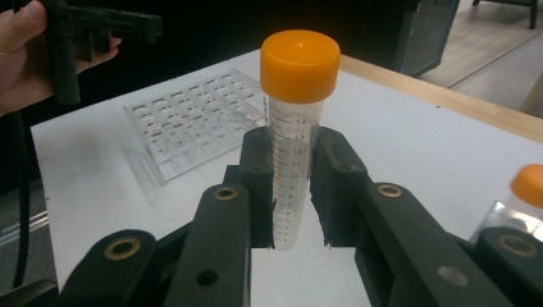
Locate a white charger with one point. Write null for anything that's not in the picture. null
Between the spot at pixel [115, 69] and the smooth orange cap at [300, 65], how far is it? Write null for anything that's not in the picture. Estimated: 998 mm.
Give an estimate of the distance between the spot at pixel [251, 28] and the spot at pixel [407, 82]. roughly 765 mm
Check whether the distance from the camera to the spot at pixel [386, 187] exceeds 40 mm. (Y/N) Y
